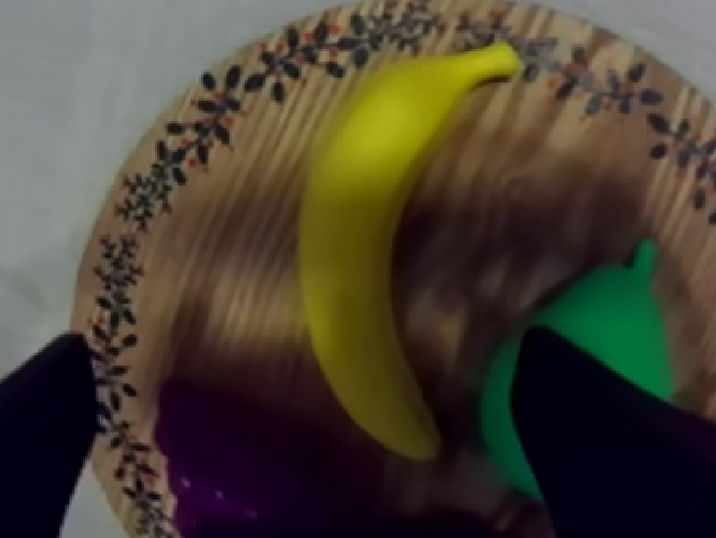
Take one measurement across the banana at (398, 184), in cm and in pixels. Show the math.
Actual size ≈ 13.2 cm
Endpoints: (351, 415), (425, 58)
Size in the image = √((425 − 351)² + (415 − 58)²) = 365 px
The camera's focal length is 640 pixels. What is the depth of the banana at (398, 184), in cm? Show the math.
Distance from the camera = focal length × actual size ÷ size in the image = 640 × 13.2 ÷ 365 = 23.1 cm
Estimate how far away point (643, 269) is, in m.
0.216
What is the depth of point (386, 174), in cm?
21.5
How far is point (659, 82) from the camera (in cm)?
21.0
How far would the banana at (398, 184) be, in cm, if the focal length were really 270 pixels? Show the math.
Distance from the camera = focal length × actual size ÷ size in the image = 270 × 13.2 ÷ 365 = 9.8 cm
